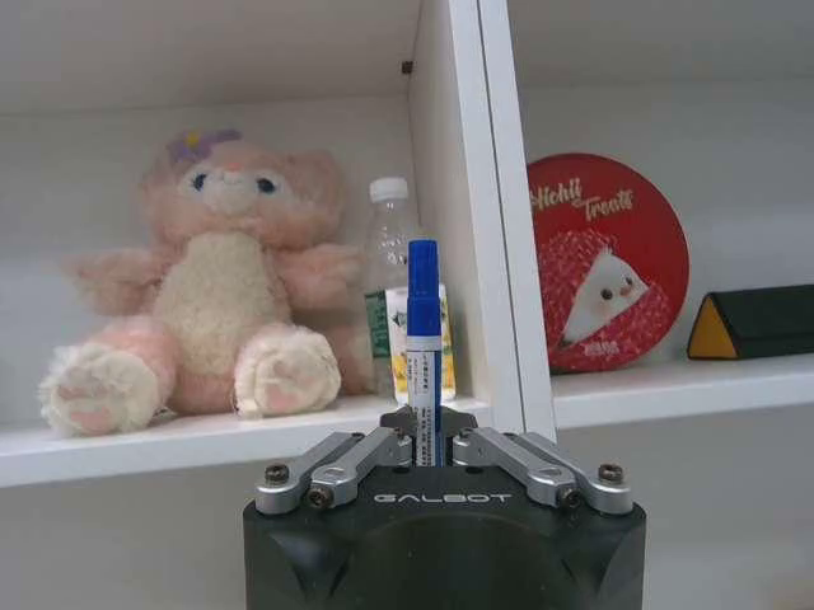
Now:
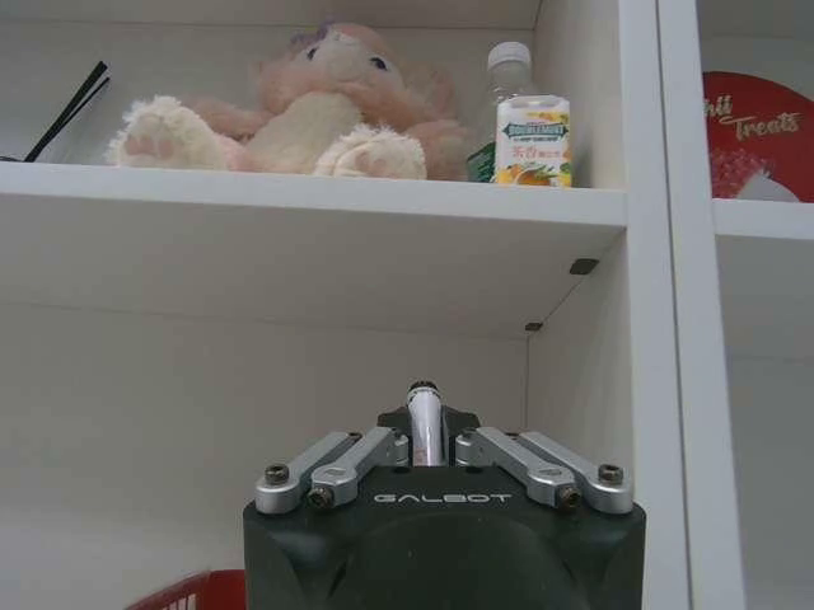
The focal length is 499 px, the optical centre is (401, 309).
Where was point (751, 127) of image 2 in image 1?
[596, 208]
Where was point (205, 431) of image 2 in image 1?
[173, 531]
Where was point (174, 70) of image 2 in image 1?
[45, 173]
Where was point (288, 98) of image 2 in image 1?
[184, 234]
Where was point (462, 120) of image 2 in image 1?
[352, 202]
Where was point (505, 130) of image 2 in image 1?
[395, 319]
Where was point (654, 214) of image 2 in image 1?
[512, 422]
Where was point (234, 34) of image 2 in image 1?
[102, 124]
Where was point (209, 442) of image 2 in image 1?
[179, 540]
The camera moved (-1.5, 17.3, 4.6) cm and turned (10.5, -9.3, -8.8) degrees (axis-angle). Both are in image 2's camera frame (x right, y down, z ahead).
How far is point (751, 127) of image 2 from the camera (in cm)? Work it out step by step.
Match in image 1: (596, 208)
Lens distortion: small
Without the rotation = (596, 208) rotated by (-10.5, 9.3, 8.8) degrees = (700, 336)
Disparity in y = 336 - 127 = 209 px
Pixels from centre = 336 - 309 = 27 px
Depth = (focal length * move down - pixels from centre * move ahead) / disparity = (499 * 17.3 - 27 * 4.6) / 209 = (8632.7 - 124.2) / 209 = 8508.5 / 209 = 40.7 cm
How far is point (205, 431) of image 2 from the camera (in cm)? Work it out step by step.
Match in image 1: (173, 531)
Lens distortion: small
Without the rotation = (173, 531) rotated by (-10.5, 9.3, 8.8) degrees = (210, 597)
Disparity in y = 597 - 431 = 166 px
Pixels from centre = 597 - 309 = 288 px
Depth = (focal length * move down - pixels from centre * move ahead) / disparity = (499 * 17.3 - 288 * 4.6) / 166 = (8632.7 - 1324.8) / 166 = 7307.9 / 166 = 44.0 cm
